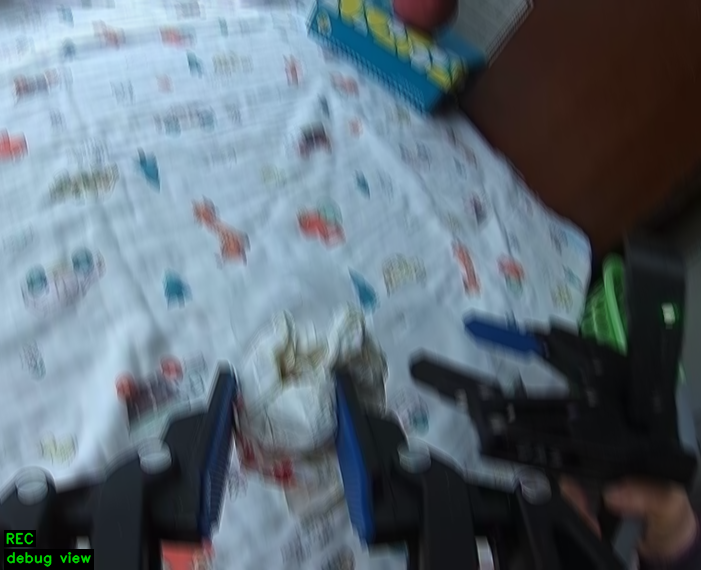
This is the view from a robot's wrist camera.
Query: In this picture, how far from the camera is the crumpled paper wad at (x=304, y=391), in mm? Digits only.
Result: 108
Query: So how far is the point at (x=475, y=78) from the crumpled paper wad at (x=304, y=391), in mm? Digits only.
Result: 541
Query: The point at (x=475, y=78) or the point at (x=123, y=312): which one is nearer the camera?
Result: point at (x=123, y=312)
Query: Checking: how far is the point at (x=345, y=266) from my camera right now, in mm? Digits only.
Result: 294
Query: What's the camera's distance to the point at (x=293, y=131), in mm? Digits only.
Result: 352
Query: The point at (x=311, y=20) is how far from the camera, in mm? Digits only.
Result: 497
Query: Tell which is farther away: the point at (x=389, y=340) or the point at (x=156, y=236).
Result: point at (x=389, y=340)
